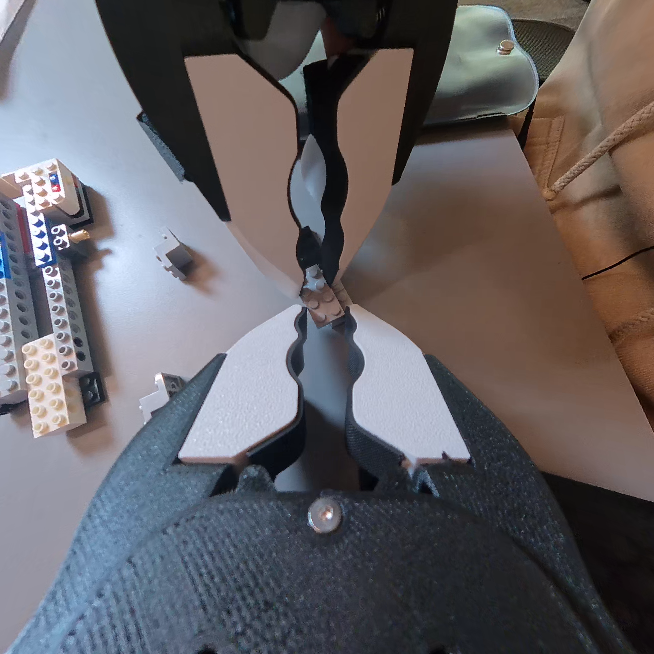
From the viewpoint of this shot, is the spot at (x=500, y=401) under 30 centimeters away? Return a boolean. True
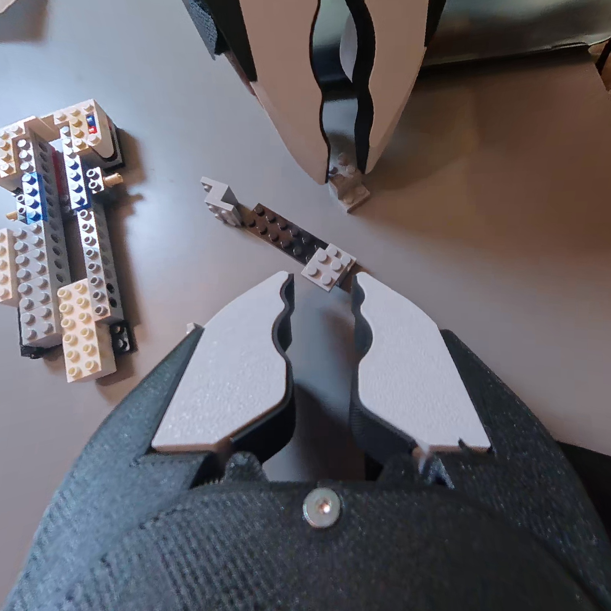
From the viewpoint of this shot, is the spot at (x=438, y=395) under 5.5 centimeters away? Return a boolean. False
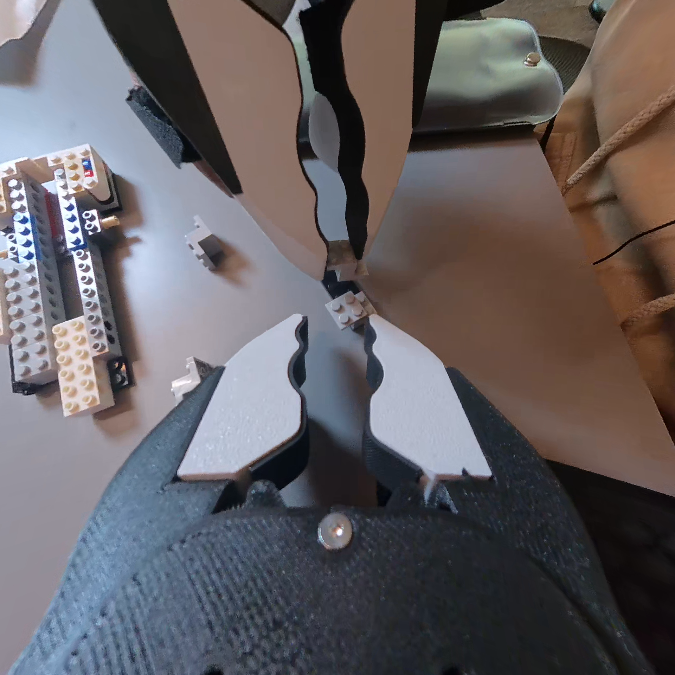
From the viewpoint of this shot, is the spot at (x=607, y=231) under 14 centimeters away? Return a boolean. False
